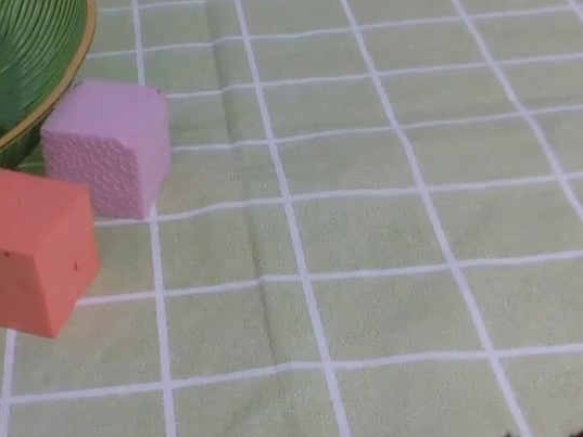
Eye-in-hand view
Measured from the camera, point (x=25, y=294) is 29.5 centimetres away.
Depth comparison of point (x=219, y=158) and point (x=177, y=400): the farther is point (x=219, y=158).
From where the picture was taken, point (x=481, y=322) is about 32.2 centimetres away.
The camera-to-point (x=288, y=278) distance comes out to 33.3 centimetres.
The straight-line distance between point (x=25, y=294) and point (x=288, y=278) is 8.9 centimetres.
